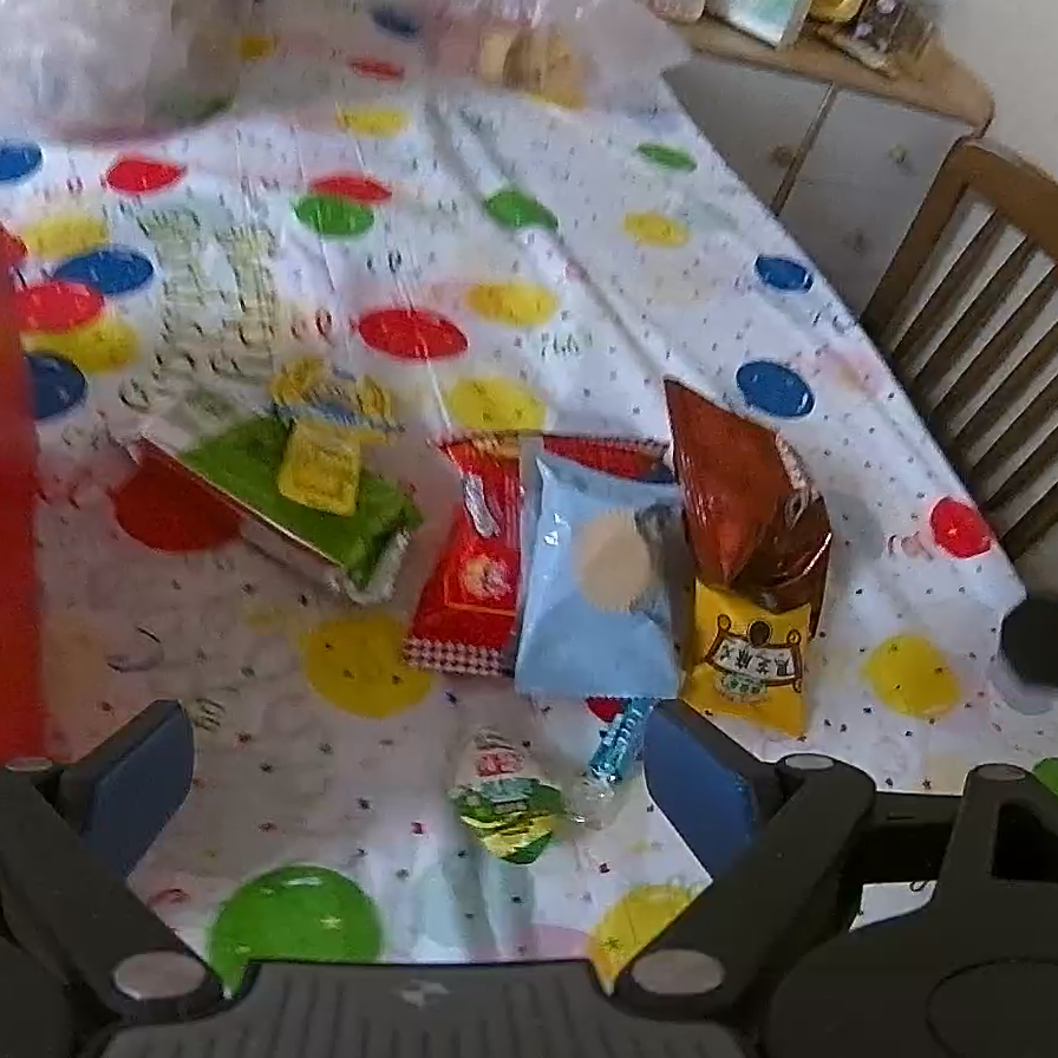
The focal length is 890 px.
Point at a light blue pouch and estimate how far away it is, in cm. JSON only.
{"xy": [603, 544], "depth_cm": 30.5}
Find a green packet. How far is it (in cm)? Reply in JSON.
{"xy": [209, 433], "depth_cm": 33.2}
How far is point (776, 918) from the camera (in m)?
0.064
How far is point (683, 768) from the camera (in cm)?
12.1
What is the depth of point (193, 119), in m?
0.508
